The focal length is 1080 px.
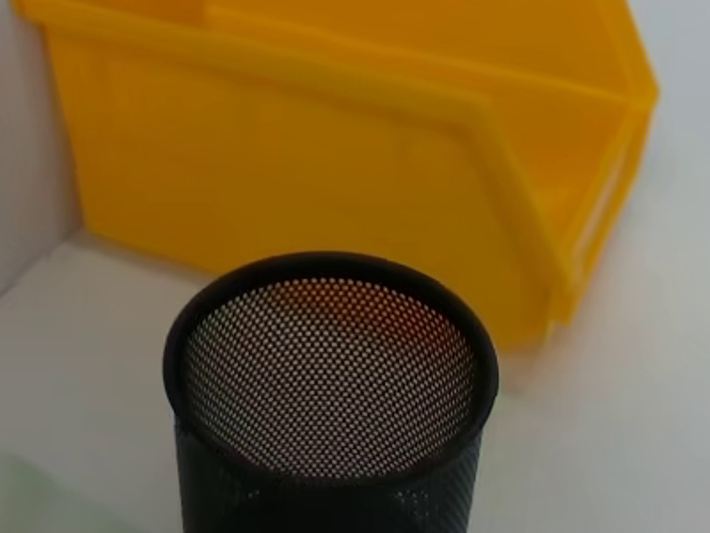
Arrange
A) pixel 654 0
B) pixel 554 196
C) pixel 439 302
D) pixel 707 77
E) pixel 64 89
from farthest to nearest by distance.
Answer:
pixel 654 0 → pixel 707 77 → pixel 554 196 → pixel 64 89 → pixel 439 302

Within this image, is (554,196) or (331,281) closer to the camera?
(331,281)

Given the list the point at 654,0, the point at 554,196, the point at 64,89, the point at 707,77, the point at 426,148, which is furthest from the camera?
the point at 654,0

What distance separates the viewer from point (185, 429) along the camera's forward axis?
0.25 m

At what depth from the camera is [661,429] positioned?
0.40 meters

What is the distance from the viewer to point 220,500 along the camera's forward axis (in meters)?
0.26

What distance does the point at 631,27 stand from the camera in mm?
446

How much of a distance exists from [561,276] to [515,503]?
0.08 meters

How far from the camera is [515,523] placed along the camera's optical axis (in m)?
0.36

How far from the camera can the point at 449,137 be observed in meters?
0.35

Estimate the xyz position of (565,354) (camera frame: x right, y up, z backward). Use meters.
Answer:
(0.080, -0.034, -0.423)

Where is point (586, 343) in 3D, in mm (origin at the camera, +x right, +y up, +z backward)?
(89, -30, -429)

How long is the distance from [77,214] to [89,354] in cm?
8.2

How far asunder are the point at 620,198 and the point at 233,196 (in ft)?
0.52

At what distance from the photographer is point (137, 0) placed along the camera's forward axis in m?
0.45

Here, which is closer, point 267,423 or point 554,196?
point 267,423

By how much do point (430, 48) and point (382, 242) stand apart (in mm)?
124

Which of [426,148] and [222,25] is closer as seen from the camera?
[426,148]

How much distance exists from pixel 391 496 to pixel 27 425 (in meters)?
0.19

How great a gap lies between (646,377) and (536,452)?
2.33 inches

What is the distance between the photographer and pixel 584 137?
462 mm

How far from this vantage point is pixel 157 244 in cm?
44.9

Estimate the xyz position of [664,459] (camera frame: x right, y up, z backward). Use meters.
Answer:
(0.105, -0.066, -0.385)
